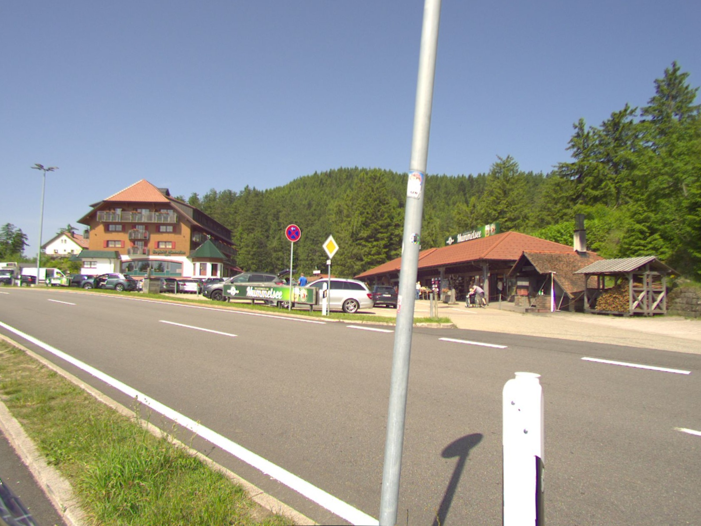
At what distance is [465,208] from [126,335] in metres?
73.1

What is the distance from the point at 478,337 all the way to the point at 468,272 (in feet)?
91.8

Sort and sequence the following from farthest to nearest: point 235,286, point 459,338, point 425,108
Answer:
point 235,286 → point 459,338 → point 425,108

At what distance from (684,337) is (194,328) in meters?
15.3

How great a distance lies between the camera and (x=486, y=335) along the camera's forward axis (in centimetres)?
1096

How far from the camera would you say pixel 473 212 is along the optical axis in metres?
76.3

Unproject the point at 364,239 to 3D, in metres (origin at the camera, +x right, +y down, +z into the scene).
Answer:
(2.24, -3.76, 72.47)

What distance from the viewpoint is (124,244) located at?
77807mm

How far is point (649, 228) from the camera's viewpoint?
2538 centimetres

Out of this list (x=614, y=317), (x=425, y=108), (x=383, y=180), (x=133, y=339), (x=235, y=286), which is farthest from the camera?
(x=383, y=180)

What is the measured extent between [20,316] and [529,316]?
2112 centimetres

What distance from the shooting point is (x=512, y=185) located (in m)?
71.2

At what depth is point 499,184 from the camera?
70.4 meters

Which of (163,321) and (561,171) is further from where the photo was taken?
(561,171)

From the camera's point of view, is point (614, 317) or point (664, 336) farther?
point (614, 317)

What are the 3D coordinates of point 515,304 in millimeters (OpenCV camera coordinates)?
(11408, 2802, 30738)

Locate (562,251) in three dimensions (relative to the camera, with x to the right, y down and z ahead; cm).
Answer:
(1586, -86, 3337)

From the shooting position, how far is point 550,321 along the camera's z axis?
19190mm

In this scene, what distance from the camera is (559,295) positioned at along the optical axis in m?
27.6

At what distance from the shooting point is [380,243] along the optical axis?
7172 cm

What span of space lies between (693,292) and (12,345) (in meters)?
26.2

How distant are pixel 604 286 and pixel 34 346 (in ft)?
85.0
